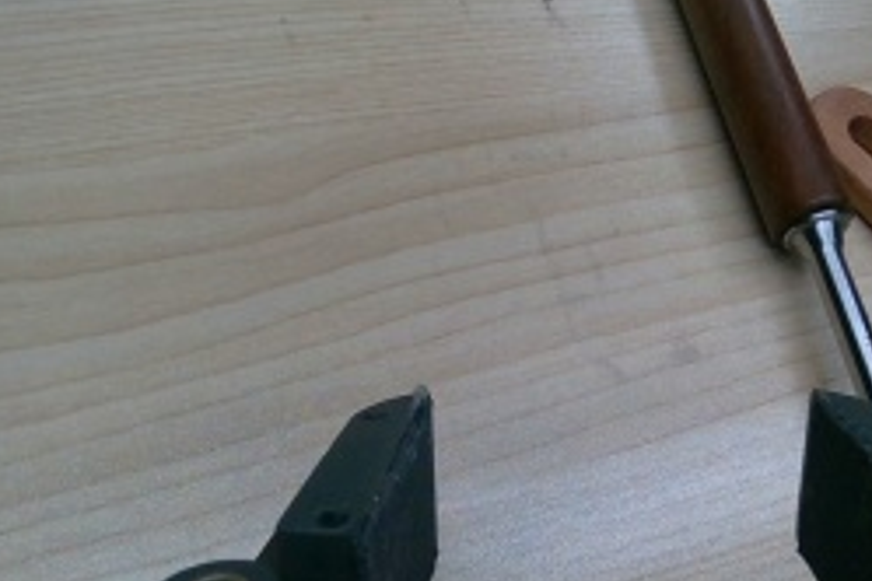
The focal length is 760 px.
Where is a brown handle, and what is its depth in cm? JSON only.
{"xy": [782, 155], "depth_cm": 15.9}
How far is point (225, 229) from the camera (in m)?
0.152
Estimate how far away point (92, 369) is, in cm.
13.7
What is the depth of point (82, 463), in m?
0.129
